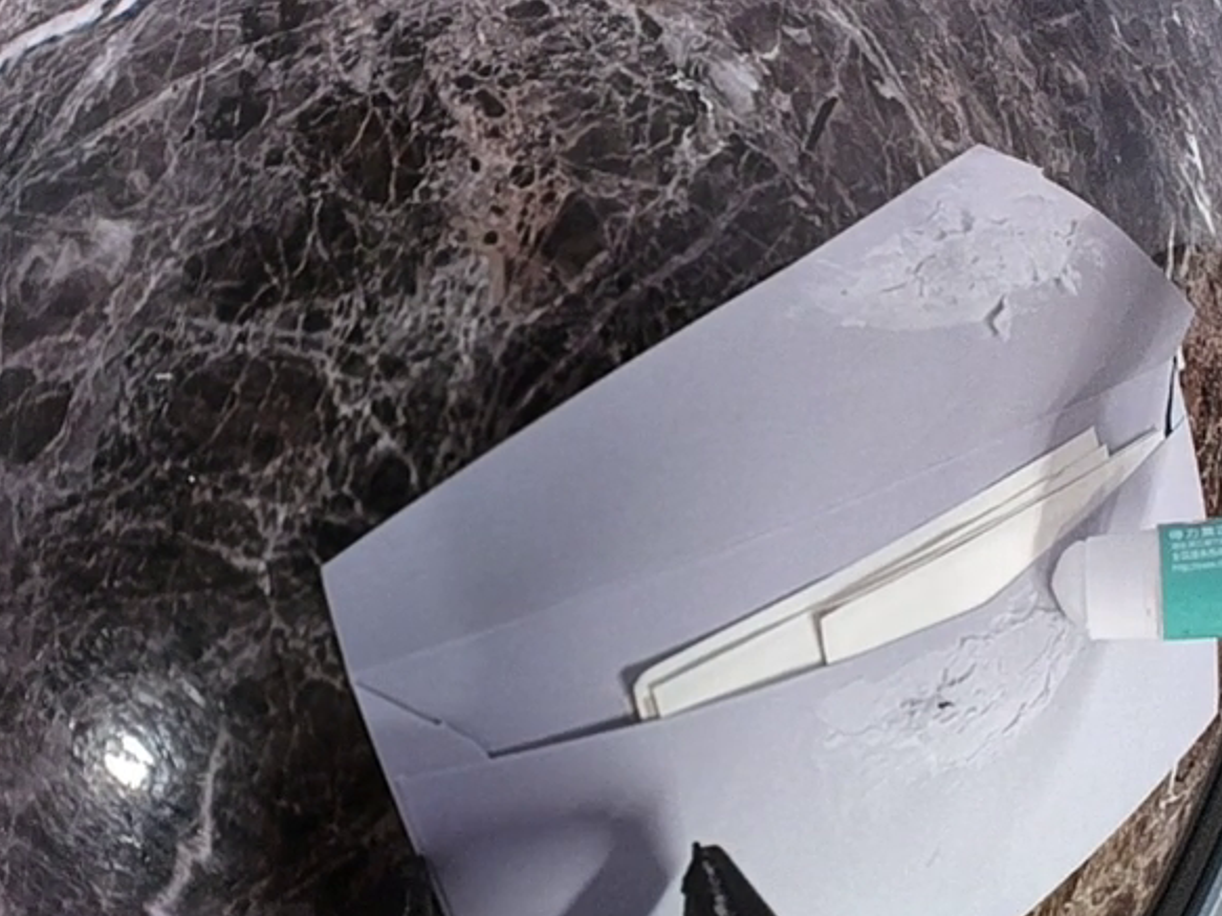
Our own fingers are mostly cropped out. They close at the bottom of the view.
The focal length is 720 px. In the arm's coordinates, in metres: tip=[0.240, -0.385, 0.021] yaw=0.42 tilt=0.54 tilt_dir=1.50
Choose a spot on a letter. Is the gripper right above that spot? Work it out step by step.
Letter: pixel (879, 615)
Spot straight below the gripper: (552, 867)
Error right in the picture ≈ 0.057 m
Error up in the picture ≈ 0.035 m
Picture right, in the arm's axes = (cos(yaw), sin(yaw)) = (cos(0.42), sin(0.42)) = (0.913, 0.408)
Picture up, in the arm's axes = (-sin(yaw), cos(yaw)) = (-0.408, 0.913)
Move = error right × picture right + error up × picture up = 0.057 × (0.913, 0.408) + 0.035 × (-0.408, 0.913) = (0.038, 0.055) m
New position = tip + move = (0.240, -0.385) + (0.038, 0.055) = (0.278, -0.330) m
Length of the move = √(0.038² + 0.055²) = 0.067 m
Lined up (within 0.02 m)? 0.067 ≥ 0.02, so no
